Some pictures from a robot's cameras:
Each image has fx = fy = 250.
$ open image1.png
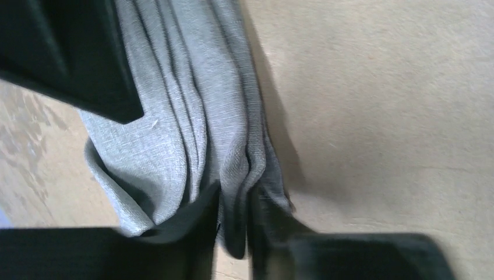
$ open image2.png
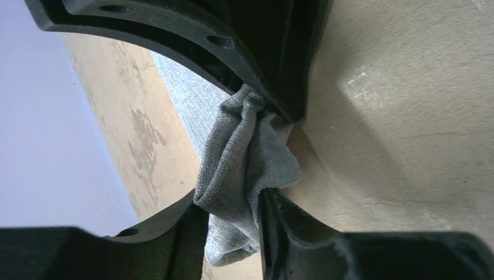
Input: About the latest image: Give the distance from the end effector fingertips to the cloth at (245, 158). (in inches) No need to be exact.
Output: 1 inch
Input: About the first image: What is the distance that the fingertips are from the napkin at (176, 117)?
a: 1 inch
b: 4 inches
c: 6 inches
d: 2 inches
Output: d
